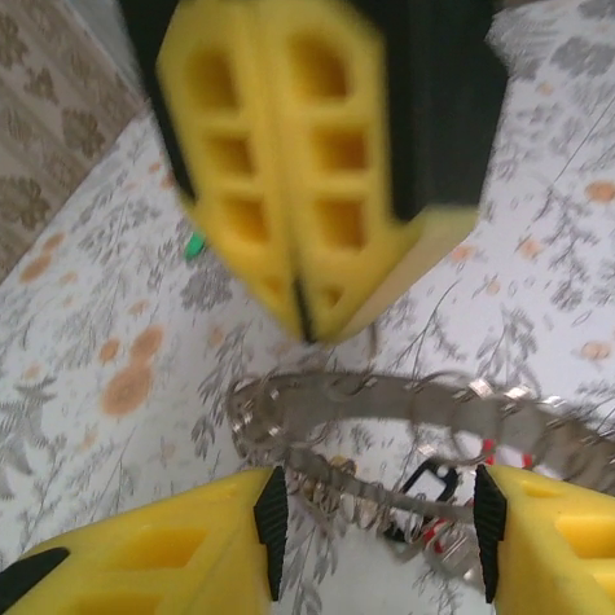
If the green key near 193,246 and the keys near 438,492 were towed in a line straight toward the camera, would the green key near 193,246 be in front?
No.

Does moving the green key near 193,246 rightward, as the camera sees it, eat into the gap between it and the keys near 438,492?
Yes.

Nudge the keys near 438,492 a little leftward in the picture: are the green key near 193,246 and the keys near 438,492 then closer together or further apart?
Closer together.

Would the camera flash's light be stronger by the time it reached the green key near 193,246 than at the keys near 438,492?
No.

